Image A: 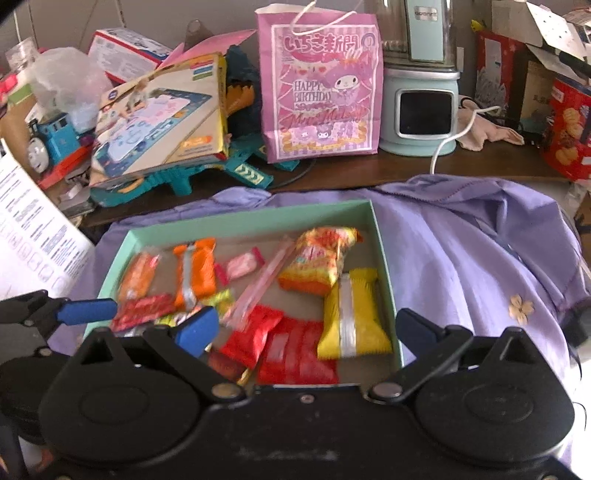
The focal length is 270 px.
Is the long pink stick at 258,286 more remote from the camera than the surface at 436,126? no
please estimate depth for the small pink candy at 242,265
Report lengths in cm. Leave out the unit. 35.1
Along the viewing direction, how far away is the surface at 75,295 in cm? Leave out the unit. 37.8
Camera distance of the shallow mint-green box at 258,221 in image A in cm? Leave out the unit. 37.1
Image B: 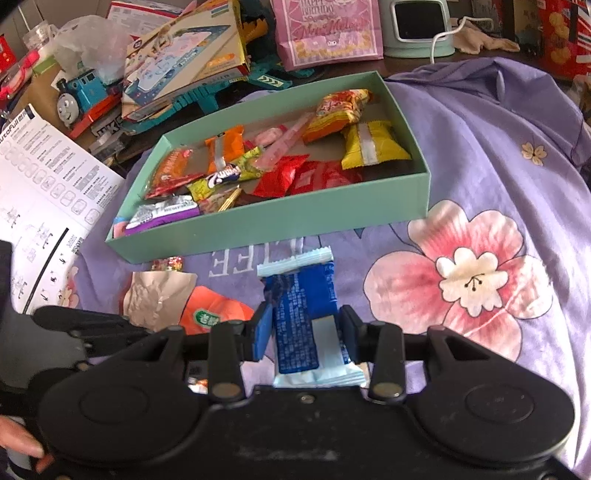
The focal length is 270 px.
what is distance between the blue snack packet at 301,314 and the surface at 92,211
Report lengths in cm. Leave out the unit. 64.8
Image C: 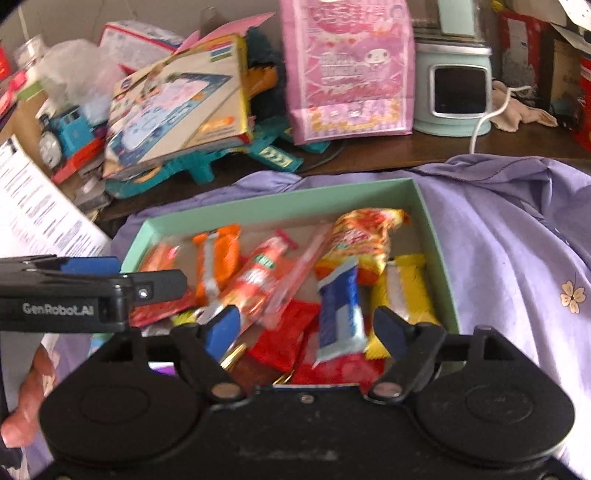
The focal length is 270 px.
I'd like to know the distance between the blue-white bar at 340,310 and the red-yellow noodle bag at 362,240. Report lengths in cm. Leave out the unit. 7.5
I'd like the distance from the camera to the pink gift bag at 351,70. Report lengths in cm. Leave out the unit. 33.2
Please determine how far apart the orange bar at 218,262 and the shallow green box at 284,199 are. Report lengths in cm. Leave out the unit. 11.0
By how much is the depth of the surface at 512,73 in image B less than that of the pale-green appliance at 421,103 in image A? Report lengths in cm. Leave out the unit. 13.4
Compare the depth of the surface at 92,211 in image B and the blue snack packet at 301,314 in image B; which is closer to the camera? blue snack packet at 301,314 in image B
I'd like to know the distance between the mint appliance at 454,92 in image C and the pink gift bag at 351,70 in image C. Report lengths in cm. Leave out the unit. 18.8
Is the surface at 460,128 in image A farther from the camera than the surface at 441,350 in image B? yes
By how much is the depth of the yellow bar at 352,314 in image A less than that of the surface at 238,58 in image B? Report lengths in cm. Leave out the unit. 16.7
